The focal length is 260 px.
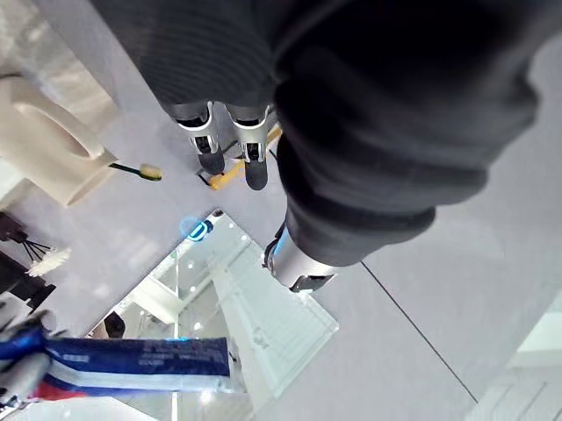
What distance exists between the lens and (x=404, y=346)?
96.4cm

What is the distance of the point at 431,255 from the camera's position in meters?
0.888

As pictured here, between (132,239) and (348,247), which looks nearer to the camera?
(348,247)

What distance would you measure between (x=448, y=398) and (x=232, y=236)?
3.951 ft

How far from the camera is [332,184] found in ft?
0.240

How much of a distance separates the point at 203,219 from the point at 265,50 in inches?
27.06

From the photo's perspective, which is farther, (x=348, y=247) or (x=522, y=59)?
(x=348, y=247)

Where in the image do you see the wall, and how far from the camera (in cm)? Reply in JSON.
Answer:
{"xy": [457, 264], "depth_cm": 93.4}

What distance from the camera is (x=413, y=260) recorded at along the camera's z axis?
867 millimetres

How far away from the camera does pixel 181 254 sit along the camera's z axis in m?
0.695

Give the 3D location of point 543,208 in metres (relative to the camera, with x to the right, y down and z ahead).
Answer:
(1.004, -0.056, 1.025)

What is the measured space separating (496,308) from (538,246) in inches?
12.20

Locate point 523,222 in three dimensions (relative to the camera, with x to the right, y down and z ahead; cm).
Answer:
(90.2, -0.1, 100.0)

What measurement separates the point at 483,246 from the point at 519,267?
26.8 cm

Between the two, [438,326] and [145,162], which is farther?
[438,326]

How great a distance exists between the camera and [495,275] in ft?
3.339

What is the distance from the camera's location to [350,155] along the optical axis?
62 millimetres

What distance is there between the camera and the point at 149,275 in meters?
0.672
